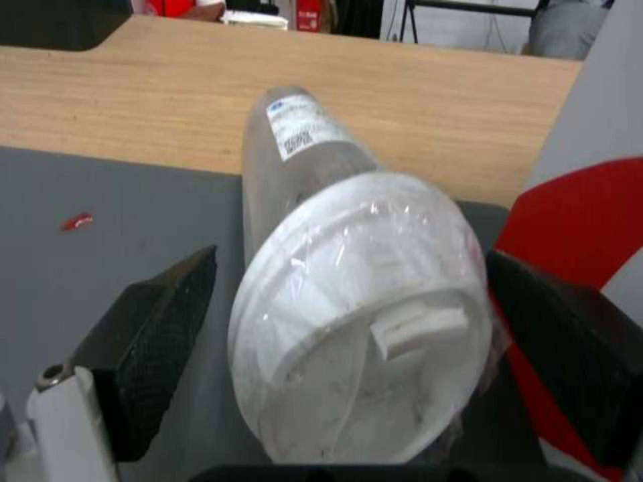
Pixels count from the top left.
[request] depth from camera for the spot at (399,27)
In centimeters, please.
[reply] About 207.9 cm from the camera.
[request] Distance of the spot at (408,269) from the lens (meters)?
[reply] The depth is 0.081 m.
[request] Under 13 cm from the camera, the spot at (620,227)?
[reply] yep
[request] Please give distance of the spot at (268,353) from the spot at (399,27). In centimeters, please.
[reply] I'd say 231.0 cm.
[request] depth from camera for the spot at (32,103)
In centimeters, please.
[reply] I'd estimate 28.5 cm.
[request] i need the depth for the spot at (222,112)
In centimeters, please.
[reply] Close to 28.7 cm.
